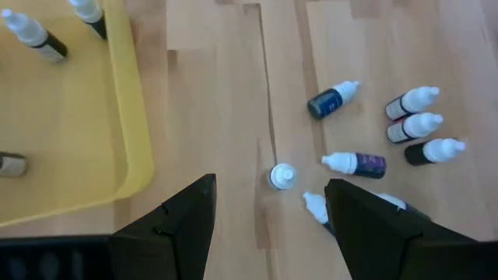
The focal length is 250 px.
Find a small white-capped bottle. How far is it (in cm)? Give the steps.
Position in the image: (412, 103)
Endpoints: (386, 111), (439, 92)
Apparent size = sqrt((439 - 386)^2 + (111 - 92)^2) = 56 px
Actual size: about 4.4 cm
Distance = focal length * actual size / apparent size = 250 * 4.4 / 56 = 19.6 cm
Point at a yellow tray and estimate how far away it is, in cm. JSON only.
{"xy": [73, 121], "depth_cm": 20.7}
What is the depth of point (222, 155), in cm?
20.9
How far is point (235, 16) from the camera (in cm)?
23.3
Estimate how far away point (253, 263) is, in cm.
19.4
